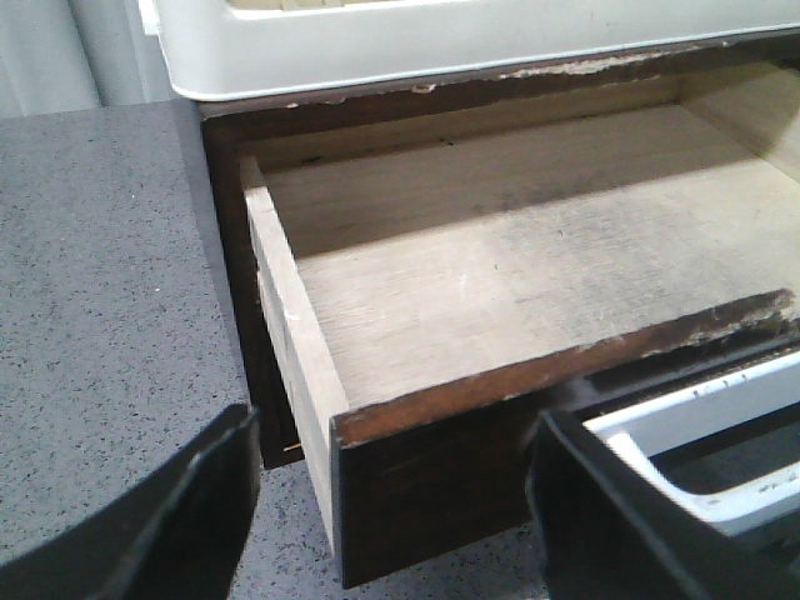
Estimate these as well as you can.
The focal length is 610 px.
In the direction the fingers point, how far is the drawer near (459, 263) ahead of the jaws?
7.1 in
Tell me whether the drawer near (459, 263) is left or right of the end effector.
right
